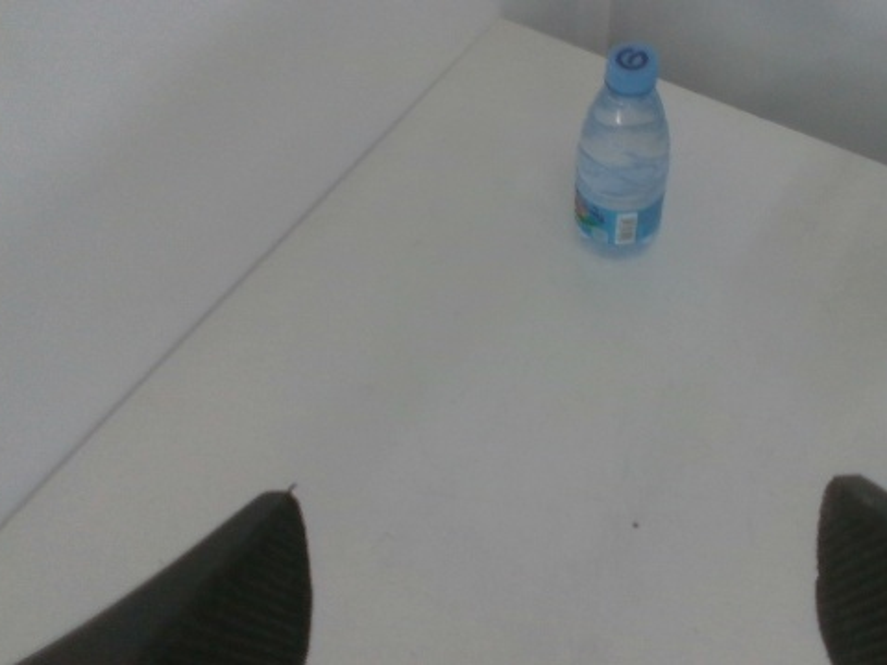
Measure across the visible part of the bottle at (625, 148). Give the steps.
Physical size ≈ 6.1 cm
Endpoints: (577, 144), (670, 152)
Size in pixels = √((670 − 577)² + (152 − 144)²) = 93 px
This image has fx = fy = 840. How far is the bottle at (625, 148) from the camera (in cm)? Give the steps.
Distance from the camera = focal length × physical size / size in pixels = 840 × 6.1 / 93 = 55.1 cm
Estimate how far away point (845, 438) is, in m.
0.541
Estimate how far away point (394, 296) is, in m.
0.630
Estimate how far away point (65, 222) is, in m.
0.481
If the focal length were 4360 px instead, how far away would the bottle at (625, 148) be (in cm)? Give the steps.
Distance from the camera = focal length × physical size / size in pixels = 4360 × 6.1 / 93 = 286.0 cm
